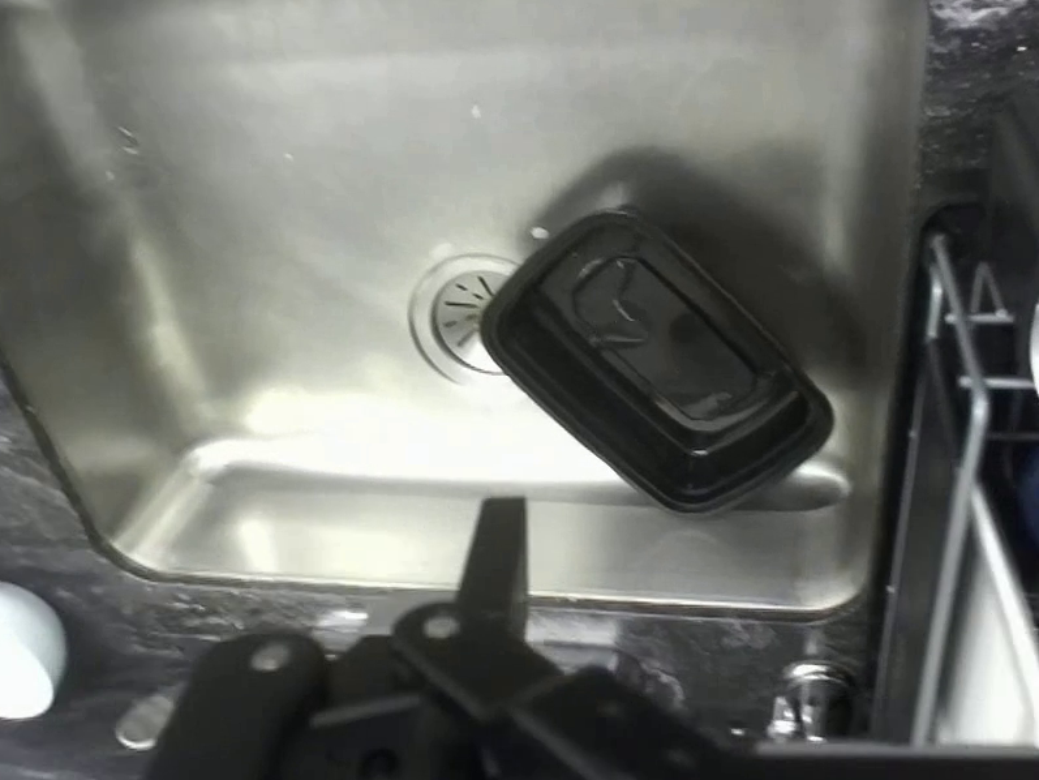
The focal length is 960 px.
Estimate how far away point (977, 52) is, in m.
0.386
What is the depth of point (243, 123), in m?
0.616
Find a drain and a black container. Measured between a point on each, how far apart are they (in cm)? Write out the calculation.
Drain: at (456, 288), depth ≈ 67.4 cm
Black container: at (619, 334), depth ≈ 65.8 cm
Difference across the image ≈ 12.0 cm
Depth difference = 67.4 - 65.8 = 1.6 cm
Straight-line distance = √(difference across the image² + depth difference²) = √(12.0² + 1.6²) = 12.1 cm
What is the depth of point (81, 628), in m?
0.740
